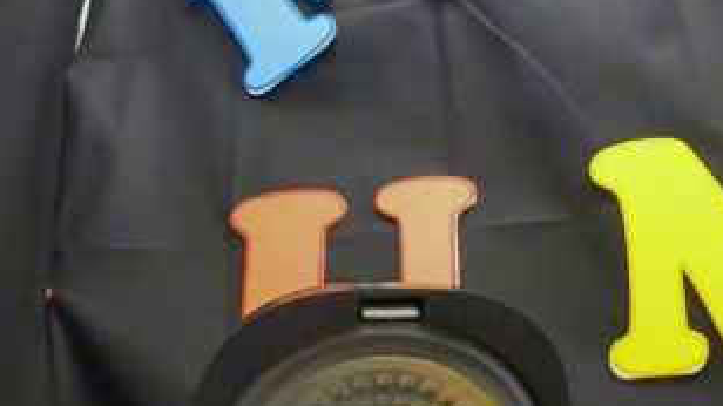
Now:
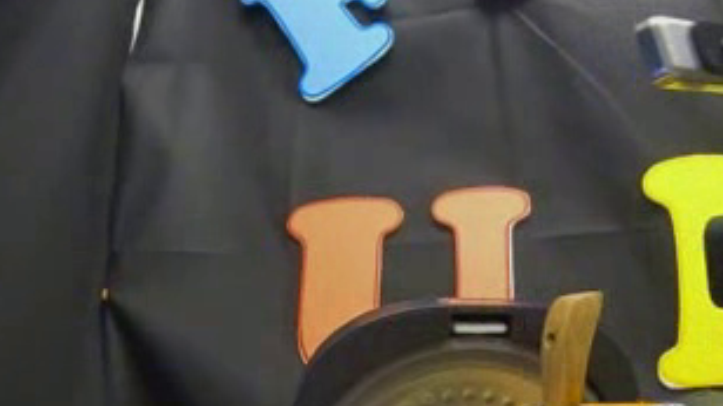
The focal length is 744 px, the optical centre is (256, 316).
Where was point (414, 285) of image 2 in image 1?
[357, 277]
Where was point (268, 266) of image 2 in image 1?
[212, 261]
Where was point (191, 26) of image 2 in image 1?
[136, 22]
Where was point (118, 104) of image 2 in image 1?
[62, 101]
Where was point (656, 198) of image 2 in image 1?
[604, 184]
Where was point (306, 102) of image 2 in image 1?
[249, 95]
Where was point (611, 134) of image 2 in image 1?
[558, 121]
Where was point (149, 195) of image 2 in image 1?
[92, 193]
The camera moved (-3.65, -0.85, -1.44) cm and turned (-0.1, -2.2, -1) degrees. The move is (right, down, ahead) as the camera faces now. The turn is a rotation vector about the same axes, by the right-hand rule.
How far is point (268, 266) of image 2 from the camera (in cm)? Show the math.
Same point in image 1: (212, 261)
Lens distortion: too large to triangulate
Depth by eye ≈ 99.8 cm
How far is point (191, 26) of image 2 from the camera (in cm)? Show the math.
Same point in image 1: (136, 22)
Lens distortion: too large to triangulate
Depth by eye ≈ 117.0 cm
